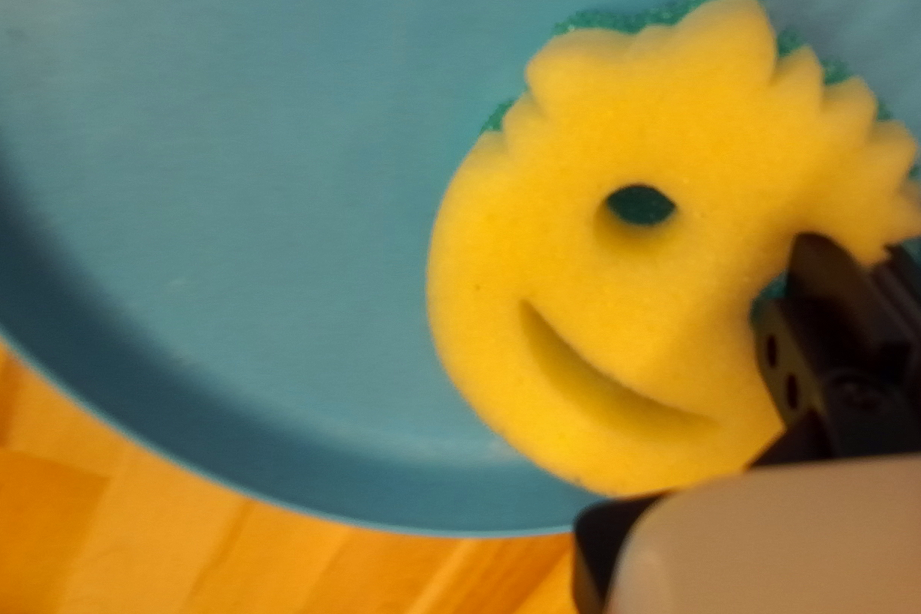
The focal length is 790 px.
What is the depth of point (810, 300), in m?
0.141
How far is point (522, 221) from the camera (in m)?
0.147
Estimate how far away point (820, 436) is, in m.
0.109
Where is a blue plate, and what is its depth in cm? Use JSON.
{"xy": [171, 93], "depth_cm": 17.0}
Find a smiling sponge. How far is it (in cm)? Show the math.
Position in the image: (675, 152)
Endpoints: (508, 442), (803, 46)
Size in the image = √((803 − 508)² + (442 − 46)²) = 494 px
Real size ≈ 9.6 cm
Distance = focal length × real size ÷ size in the image = 790 × 9.6 ÷ 494 = 15.4 cm
